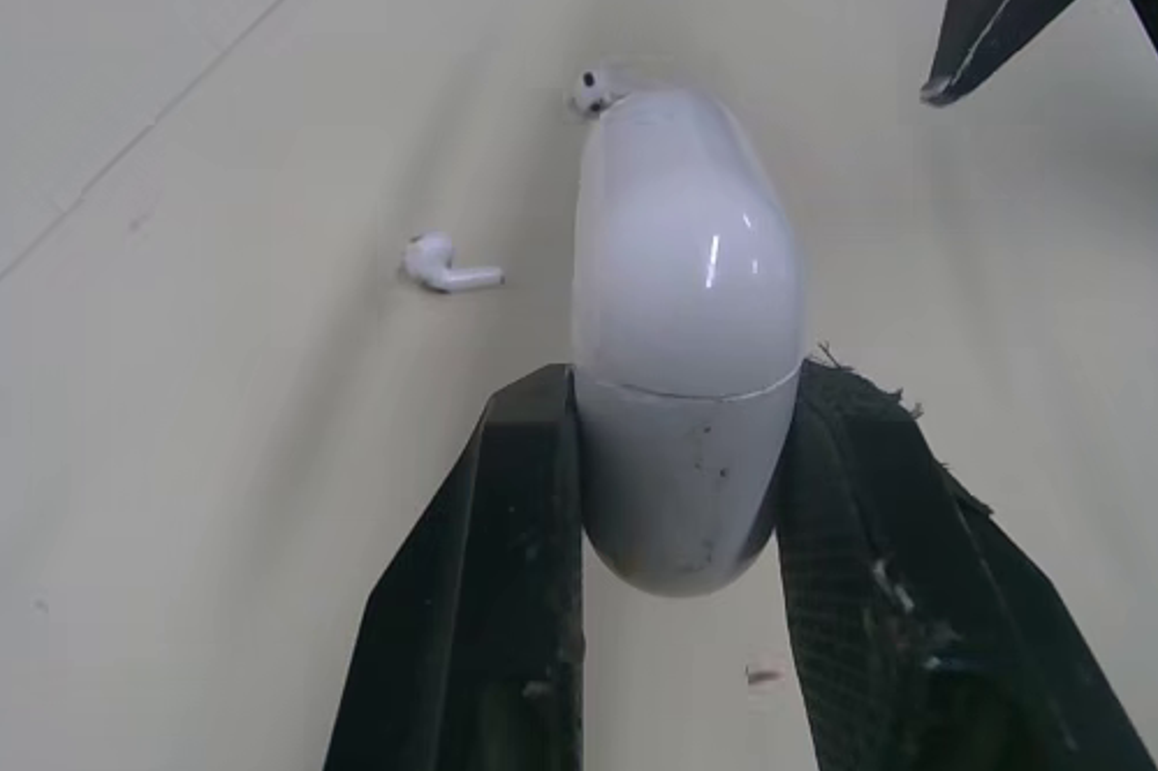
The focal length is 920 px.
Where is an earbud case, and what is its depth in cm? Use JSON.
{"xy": [684, 334], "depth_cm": 7.2}
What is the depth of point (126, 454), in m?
0.219
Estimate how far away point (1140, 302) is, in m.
0.286
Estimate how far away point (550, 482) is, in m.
0.070
